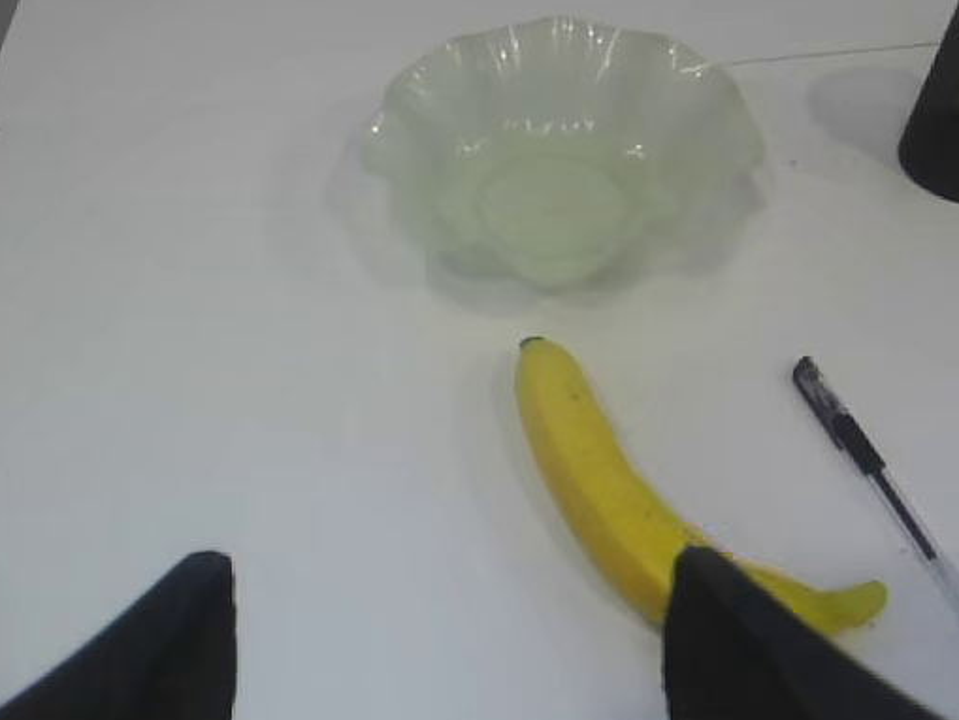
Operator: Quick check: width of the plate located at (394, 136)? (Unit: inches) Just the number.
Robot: 8.1
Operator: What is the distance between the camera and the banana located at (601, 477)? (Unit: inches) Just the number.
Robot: 15.6
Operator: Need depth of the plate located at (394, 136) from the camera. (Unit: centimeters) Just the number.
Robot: 55.1
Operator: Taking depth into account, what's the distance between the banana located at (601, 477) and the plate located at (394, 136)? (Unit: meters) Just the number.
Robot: 0.258
